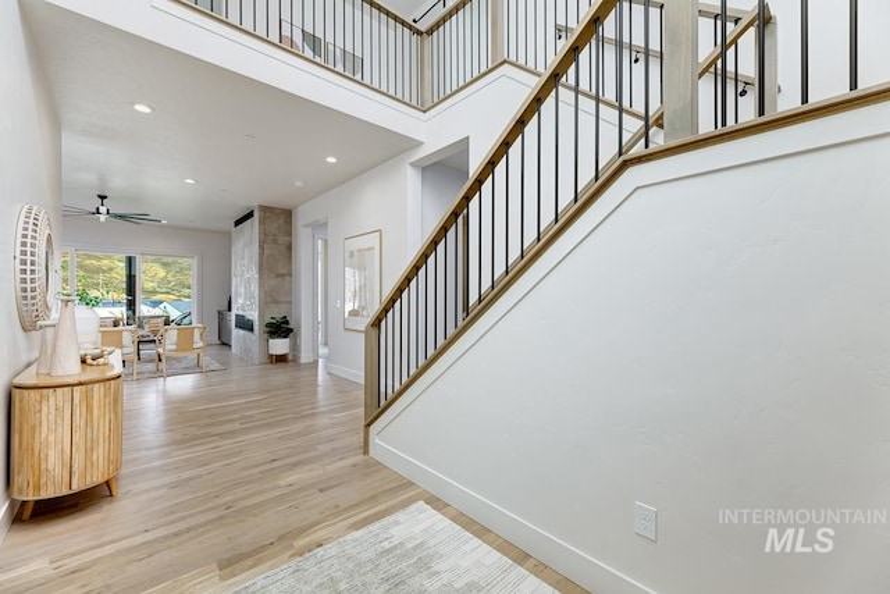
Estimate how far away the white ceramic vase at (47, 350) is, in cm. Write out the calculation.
Edges: (48, 320), (45, 374)
Real size: about 31.0 cm
Size in pixels = sqrt((48 - 45)^2 + (374 - 320)^2) = 54 px
Focal length: about 380 px
Depth = focal length * real size / size in pixels = 380 * 31.0 / 54 = 218.1 cm
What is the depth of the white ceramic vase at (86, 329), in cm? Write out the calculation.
Edges: (82, 303), (86, 350)
Real size: about 34.5 cm
Size in pixels = sqrt((86 - 82)^2 + (350 - 303)^2) = 47 px
Depth = focal length * real size / size in pixels = 380 * 34.5 / 47 = 278.9 cm
